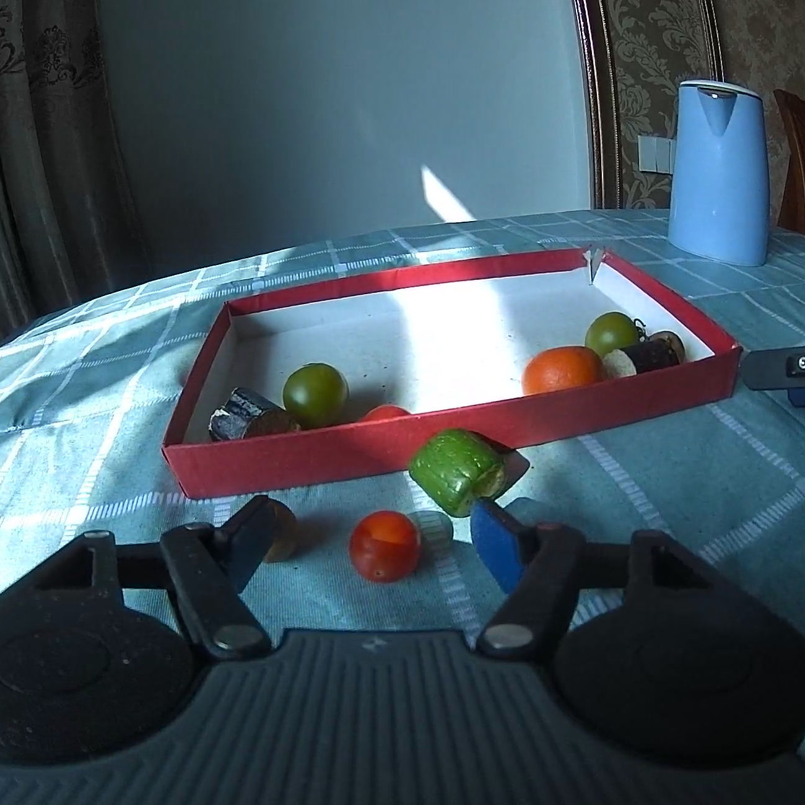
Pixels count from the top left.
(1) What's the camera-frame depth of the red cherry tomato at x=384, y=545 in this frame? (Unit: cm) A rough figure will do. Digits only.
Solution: 15
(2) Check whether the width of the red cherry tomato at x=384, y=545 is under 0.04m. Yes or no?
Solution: yes
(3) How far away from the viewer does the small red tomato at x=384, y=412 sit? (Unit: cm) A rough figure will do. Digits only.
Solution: 21
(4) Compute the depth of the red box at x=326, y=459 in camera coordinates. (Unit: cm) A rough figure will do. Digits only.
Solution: 20
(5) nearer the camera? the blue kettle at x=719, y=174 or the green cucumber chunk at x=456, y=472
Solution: green cucumber chunk
